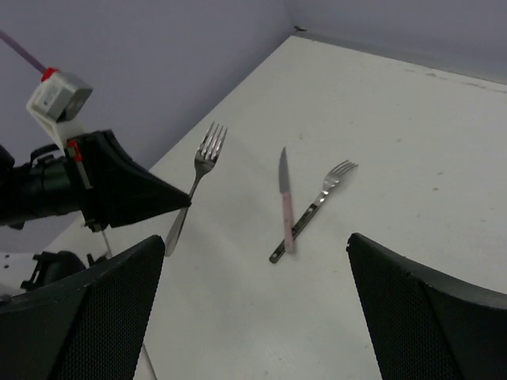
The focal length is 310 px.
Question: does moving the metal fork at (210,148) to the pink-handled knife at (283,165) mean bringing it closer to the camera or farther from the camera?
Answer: Farther

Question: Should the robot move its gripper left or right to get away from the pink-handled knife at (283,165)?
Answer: Left

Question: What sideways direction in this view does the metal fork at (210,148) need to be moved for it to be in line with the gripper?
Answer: Right

